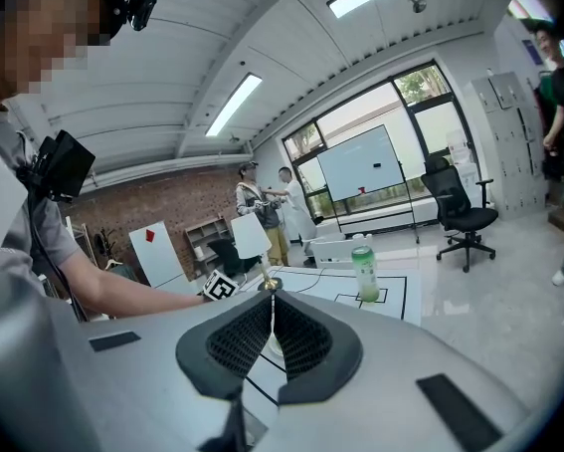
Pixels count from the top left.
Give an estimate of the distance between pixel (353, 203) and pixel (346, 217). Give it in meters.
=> 0.334 m
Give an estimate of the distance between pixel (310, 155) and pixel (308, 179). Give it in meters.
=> 0.553 m
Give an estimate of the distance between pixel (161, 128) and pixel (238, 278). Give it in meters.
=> 2.899 m
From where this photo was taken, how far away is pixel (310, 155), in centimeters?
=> 312.8 cm
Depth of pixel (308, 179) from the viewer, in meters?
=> 3.411 m
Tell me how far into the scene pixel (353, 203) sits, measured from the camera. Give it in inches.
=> 115.8 in
